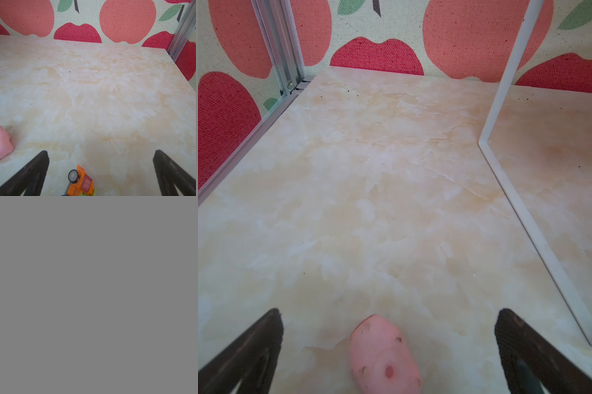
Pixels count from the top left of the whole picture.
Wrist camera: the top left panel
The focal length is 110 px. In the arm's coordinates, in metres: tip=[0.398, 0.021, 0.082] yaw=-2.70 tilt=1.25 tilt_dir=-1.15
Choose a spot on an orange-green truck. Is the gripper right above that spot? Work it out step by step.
Orange-green truck: at (80, 182)
Where the gripper would land: (96, 175)
Offset right in the image ≈ -0.018 m
Offset up in the image ≈ -0.012 m
Image right, in the arm's axes = (cos(yaw), sin(yaw)) = (cos(-2.70), sin(-2.70)) = (-0.904, -0.427)
Image up, in the arm's axes = (-sin(yaw), cos(yaw)) = (0.427, -0.904)
Move = offset right · image right + offset up · image up = -0.018 · (-0.904, -0.427) + (-0.012) · (0.427, -0.904) = (0.011, 0.019) m
New position = tip + move = (0.398, 0.021) + (0.011, 0.019) = (0.409, 0.040) m
Length of the move = √(0.011² + 0.019²) = 0.022 m
Lined up (within 0.02 m)? 0.022 ≥ 0.02, so no
